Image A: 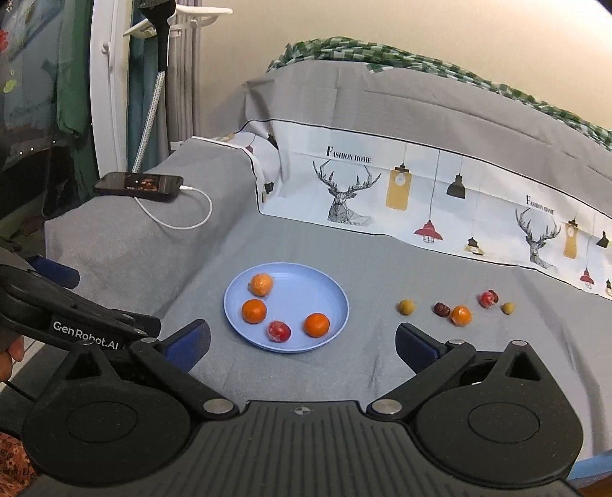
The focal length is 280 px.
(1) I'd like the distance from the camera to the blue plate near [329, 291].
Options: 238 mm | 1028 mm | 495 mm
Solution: 495 mm
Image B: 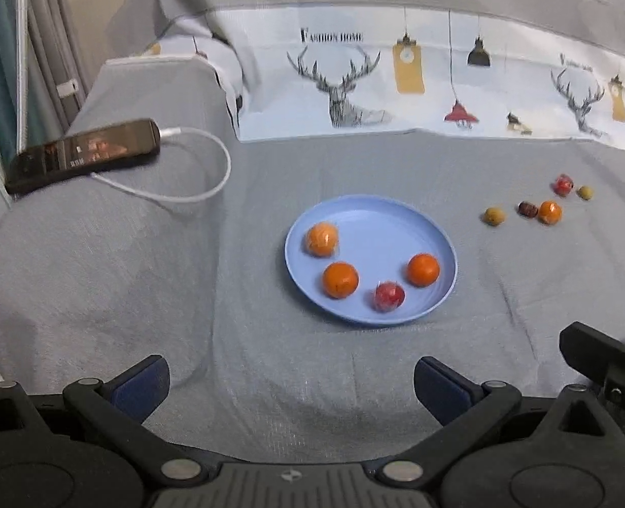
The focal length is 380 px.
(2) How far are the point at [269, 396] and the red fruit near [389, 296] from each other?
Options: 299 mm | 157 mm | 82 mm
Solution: 157 mm
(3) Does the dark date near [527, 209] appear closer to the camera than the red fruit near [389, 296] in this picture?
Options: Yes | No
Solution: No
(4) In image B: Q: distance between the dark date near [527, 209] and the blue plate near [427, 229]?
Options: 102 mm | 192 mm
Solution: 192 mm
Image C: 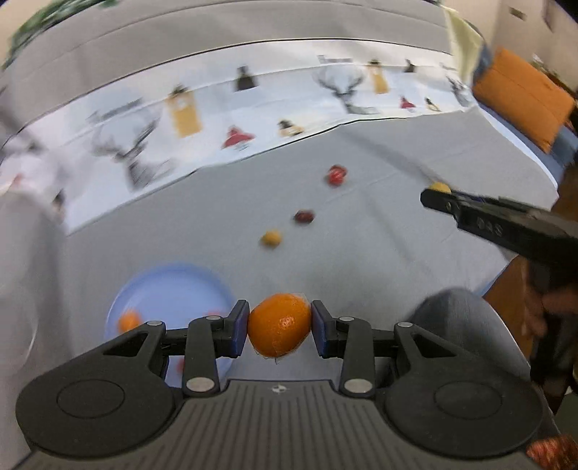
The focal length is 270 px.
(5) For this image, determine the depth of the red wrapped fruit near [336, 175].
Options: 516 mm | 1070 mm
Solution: 516 mm
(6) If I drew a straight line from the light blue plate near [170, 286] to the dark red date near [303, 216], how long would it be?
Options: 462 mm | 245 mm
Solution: 245 mm
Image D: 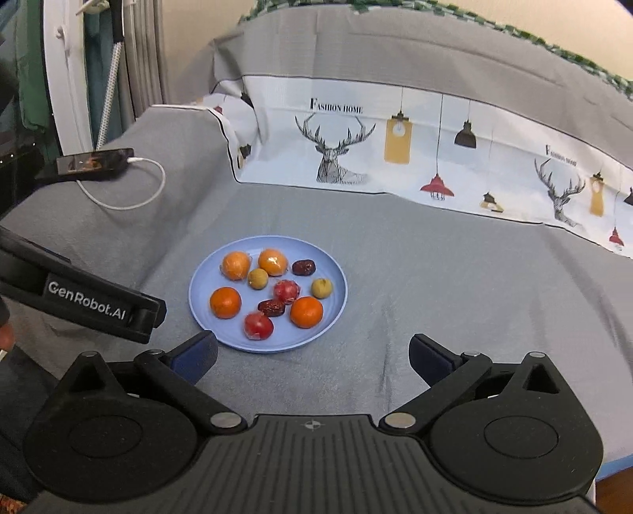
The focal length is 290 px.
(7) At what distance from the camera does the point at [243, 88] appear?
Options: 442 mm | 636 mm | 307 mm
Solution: 636 mm
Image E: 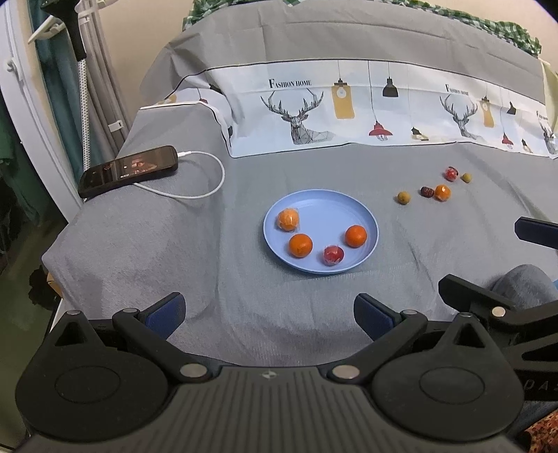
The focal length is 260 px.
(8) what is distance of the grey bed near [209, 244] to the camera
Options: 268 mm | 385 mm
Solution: 385 mm
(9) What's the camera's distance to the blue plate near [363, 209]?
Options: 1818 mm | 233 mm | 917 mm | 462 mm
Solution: 462 mm
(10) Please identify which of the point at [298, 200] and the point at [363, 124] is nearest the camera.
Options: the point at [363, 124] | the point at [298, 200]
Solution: the point at [298, 200]
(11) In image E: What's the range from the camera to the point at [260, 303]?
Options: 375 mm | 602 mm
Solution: 375 mm
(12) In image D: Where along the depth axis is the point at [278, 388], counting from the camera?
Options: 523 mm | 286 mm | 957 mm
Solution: 286 mm
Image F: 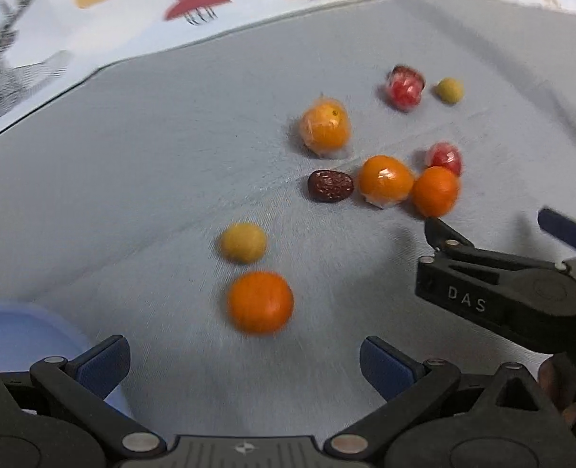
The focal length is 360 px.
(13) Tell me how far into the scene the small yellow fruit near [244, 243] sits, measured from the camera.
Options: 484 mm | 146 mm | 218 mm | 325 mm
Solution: 218 mm
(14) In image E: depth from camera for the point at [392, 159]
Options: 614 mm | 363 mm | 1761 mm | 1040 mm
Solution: 614 mm
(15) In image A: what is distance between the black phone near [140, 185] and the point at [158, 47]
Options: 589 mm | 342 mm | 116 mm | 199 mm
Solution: 589 mm
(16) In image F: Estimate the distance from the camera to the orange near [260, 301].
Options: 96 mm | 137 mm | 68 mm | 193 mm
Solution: 193 mm
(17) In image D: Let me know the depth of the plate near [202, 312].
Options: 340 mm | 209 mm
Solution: 340 mm
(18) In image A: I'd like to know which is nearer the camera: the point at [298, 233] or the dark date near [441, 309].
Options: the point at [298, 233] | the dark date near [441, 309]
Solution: the dark date near [441, 309]
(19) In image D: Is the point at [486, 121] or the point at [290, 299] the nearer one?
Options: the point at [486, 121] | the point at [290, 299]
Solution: the point at [290, 299]
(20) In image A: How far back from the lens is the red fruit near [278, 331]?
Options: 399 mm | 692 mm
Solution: 399 mm
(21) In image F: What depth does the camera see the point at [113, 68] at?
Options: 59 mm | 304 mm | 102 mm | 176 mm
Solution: 304 mm
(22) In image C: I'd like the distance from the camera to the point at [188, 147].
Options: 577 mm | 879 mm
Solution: 577 mm
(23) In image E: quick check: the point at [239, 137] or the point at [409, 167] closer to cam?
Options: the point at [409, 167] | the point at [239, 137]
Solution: the point at [409, 167]
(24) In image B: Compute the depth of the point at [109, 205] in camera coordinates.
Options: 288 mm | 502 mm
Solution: 288 mm
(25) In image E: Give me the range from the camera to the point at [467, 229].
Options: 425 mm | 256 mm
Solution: 425 mm
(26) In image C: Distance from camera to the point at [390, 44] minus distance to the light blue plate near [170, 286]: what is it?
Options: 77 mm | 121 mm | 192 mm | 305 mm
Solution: 305 mm
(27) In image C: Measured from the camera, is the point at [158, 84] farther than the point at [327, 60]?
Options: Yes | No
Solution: No
